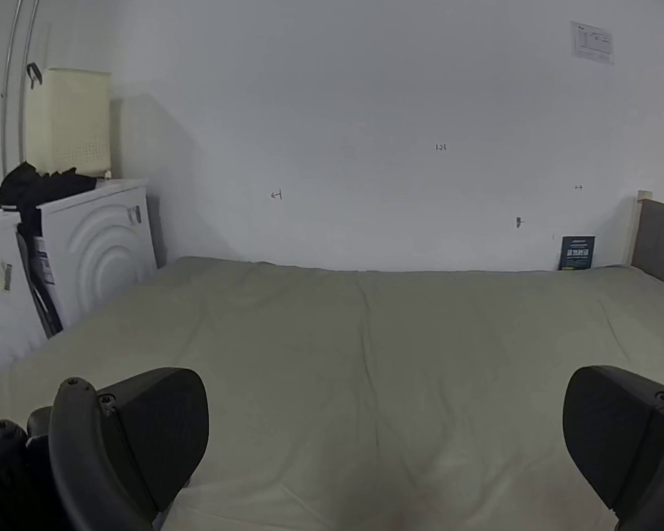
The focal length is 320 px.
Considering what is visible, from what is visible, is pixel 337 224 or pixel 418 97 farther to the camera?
pixel 337 224

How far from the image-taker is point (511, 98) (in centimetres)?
93.6

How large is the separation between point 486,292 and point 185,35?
161.8cm

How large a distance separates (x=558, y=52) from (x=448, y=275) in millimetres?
1011

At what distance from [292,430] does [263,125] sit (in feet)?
3.53

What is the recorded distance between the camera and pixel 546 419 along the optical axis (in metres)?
0.45

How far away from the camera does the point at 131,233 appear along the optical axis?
1178 millimetres

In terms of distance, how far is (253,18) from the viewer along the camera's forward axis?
1.00 metres

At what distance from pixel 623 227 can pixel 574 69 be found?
2.468ft

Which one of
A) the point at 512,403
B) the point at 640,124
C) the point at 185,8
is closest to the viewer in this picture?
the point at 512,403

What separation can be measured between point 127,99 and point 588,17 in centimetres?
216.6

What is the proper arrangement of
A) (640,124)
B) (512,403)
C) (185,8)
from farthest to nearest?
(185,8) > (640,124) > (512,403)

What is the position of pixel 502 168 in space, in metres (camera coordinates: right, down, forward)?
(0.647, -0.361, 1.043)

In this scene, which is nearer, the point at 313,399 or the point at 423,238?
the point at 313,399

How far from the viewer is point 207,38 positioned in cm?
106.8

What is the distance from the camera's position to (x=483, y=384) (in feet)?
1.89

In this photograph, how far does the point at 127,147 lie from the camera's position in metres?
1.33

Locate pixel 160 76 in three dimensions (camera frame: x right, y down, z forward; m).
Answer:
(-0.842, -0.818, 1.168)

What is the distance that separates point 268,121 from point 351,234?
56.2cm

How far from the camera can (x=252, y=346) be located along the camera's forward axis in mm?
748

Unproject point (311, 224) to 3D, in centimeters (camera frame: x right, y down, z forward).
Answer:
(-8.5, -16.2, 127.0)

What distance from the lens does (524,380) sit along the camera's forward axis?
0.56 meters
